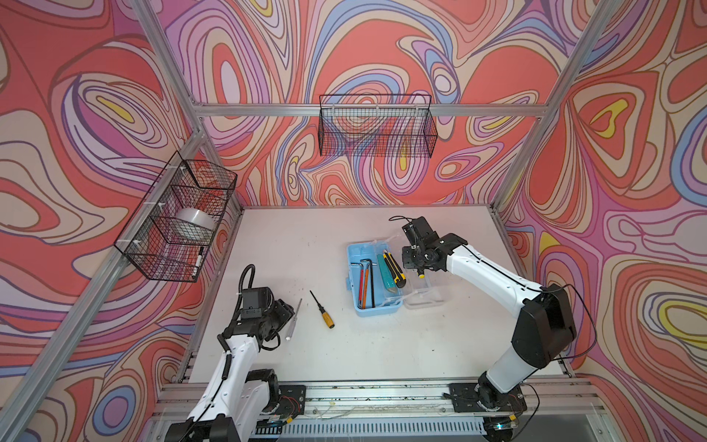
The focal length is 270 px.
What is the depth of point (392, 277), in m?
0.907
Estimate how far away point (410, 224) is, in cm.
69.7
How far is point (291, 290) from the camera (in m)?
0.971
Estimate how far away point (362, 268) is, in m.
1.024
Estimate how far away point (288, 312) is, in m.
0.770
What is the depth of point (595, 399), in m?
0.760
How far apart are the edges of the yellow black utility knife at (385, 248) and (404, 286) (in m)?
0.157
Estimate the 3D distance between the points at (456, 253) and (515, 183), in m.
0.771
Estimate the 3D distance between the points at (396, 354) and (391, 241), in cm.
37.8
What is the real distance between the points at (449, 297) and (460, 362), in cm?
20.9
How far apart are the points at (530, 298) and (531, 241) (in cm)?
67.4
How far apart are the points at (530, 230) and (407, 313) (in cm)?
57.5
